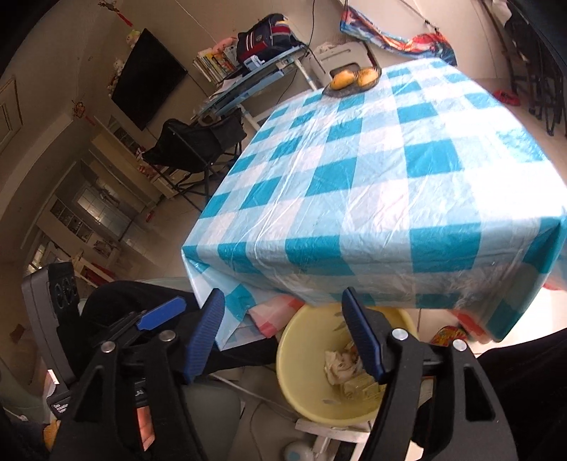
As the crow flies, the surface at (206, 251) to the yellow trash bin near (301, 359) is 25.1 cm.
The distance from the camera to the yellow trash bin near (301, 359) is 34.9 cm.
Between the surface at (323, 408) and the surface at (121, 172), the one that lies farther from the camera is the surface at (121, 172).
The depth at the surface at (400, 186) is 15.9 cm.
Along the camera's viewing axis, the surface at (206, 251) is 28.5 cm out.
In this image, the depth of the surface at (413, 249) is roughly 13.2 cm.
